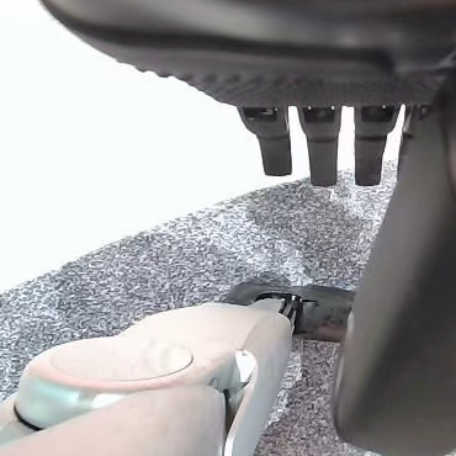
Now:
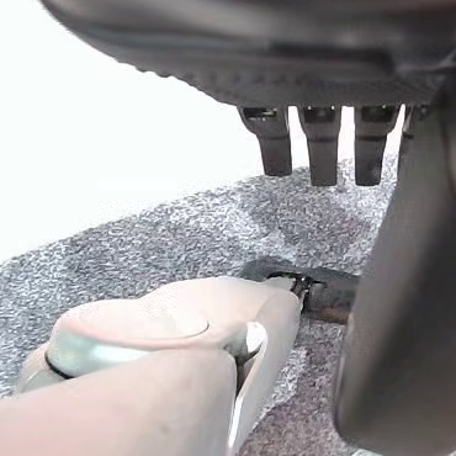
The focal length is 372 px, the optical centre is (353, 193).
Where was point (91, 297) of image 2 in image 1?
[74, 334]
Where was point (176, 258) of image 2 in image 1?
[160, 286]
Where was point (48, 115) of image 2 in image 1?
[20, 148]
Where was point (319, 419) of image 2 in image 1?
[320, 443]
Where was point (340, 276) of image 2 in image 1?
[332, 293]
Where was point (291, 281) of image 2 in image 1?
[280, 302]
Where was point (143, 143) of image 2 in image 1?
[119, 170]
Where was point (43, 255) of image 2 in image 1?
[22, 294]
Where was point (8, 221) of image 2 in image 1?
out of view
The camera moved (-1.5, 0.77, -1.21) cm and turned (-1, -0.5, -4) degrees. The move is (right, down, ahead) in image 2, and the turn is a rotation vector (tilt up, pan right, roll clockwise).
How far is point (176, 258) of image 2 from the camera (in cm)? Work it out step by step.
Match in image 1: (160, 286)
Lens distortion: small
Corrected for the turn = (160, 286) rotated by (1, 0.5, 4) degrees = (159, 265)
Disparity in x = 159 − 176 = -17 px
Pixels from centre = 159 − 353 = -194 px
Depth = (focal length × move right − pixels from centre × move ahead) / disparity = (372 × (-1.5) − (-194) × (-1.21)) / (-17) = (-558 − 234.74) / (-17) = -792.74 / (-17) = 46.6 cm
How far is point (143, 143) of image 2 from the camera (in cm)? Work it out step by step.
Match in image 1: (119, 170)
Lens distortion: small
Corrected for the turn = (119, 170) rotated by (1, 0.5, 4) degrees = (126, 148)
Disparity in x = 126 − 143 = -17 px
Pixels from centre = 126 − 353 = -227 px
Depth = (focal length × move right − pixels from centre × move ahead) / disparity = (372 × (-1.5) − (-227) × (-1.21)) / (-17) = (-558 − 274.67) / (-17) = -832.67 / (-17) = 49.0 cm
